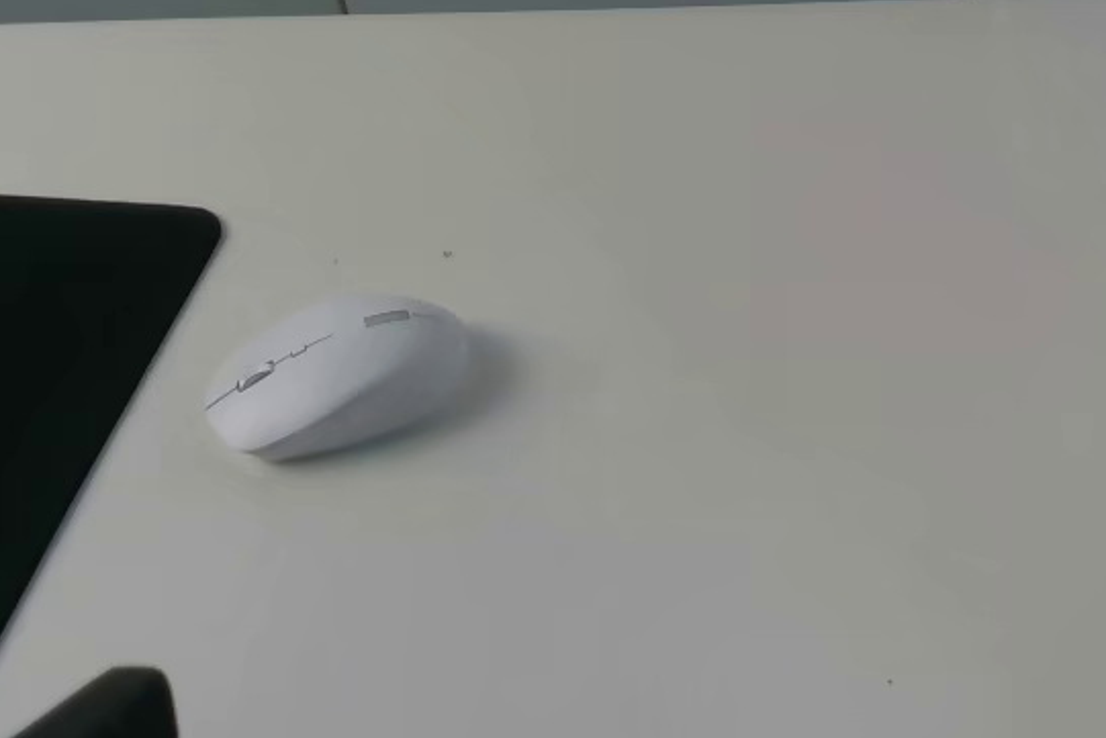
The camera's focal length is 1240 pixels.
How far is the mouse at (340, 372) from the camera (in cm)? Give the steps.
Physical size ~ 10.6 cm
Edges: (207, 412), (474, 334)
Apparent size = sqrt((474 - 207)**2 + (412 - 334)**2) = 278 px
Depth = focal length * physical size / apparent size = 1240 * 10.6 / 278 = 47.3 cm
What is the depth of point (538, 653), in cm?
41.3
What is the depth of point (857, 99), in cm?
63.7
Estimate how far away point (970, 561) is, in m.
0.432
